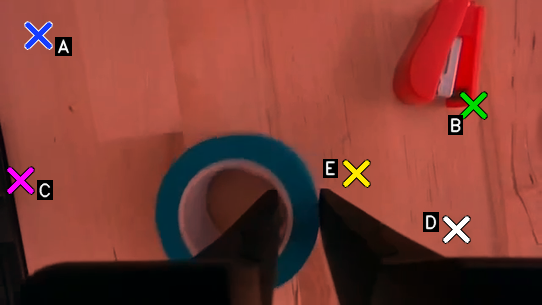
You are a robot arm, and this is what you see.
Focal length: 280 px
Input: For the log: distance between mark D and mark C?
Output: 21.1 cm
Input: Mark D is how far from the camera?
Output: 11.6 cm
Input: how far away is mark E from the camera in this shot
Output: 11.9 cm
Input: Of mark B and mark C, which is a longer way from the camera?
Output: Mark C
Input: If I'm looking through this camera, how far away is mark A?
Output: 13.3 cm
